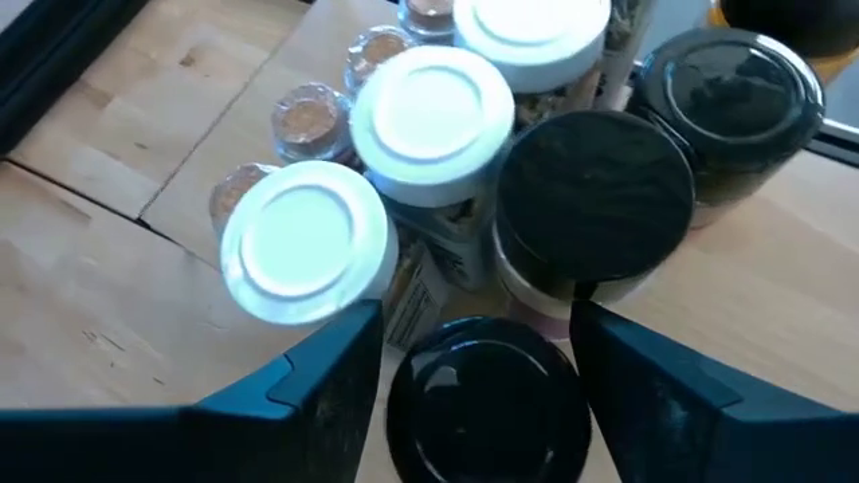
If an object sitting exactly at the photo's centre swapped places with the black-topped jar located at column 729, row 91, which way would the black-topped jar move, right or left? -> left
Which of the two gets the larger horizontal pixel coordinate, the black lid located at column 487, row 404 or the black-topped jar? -> the black-topped jar
If the photo were read like a map with north at the top, which of the black lid or the black-topped jar would be further south? -> the black lid
